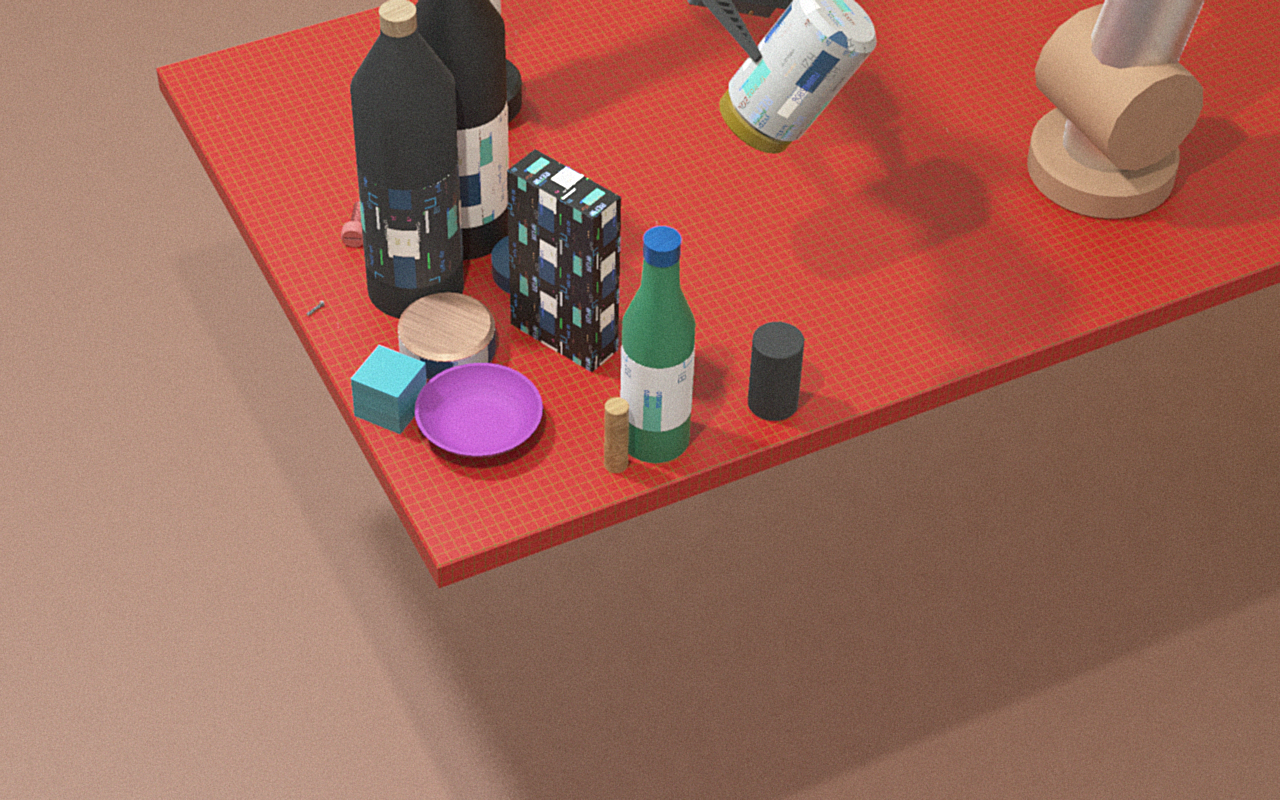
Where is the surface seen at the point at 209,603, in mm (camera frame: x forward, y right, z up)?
(2905, -533, -252)

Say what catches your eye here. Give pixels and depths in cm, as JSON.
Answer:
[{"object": "bottle", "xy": [407, 166], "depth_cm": 197.4}, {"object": "cylinder", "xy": [775, 370], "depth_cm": 198.3}]

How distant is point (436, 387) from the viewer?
202.3 cm

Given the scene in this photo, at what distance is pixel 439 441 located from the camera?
198.8cm

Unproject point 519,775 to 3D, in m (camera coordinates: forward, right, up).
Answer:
(2.739, -0.141, -0.439)

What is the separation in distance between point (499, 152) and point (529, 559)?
3.176 feet

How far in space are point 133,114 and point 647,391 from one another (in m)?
1.84

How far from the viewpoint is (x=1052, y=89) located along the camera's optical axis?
2195 millimetres

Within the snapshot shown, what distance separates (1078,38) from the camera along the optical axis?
7.116 ft

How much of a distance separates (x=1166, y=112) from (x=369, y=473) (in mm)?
1284

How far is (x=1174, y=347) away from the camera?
325.2 cm

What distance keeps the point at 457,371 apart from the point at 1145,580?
1.25 m

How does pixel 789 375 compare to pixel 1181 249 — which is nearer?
pixel 789 375

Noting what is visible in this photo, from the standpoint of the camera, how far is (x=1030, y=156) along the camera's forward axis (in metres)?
2.25

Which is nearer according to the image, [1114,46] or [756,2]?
[756,2]

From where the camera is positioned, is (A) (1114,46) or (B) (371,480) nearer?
(A) (1114,46)

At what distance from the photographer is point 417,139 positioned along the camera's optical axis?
195.6 centimetres

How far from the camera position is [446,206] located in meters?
2.03
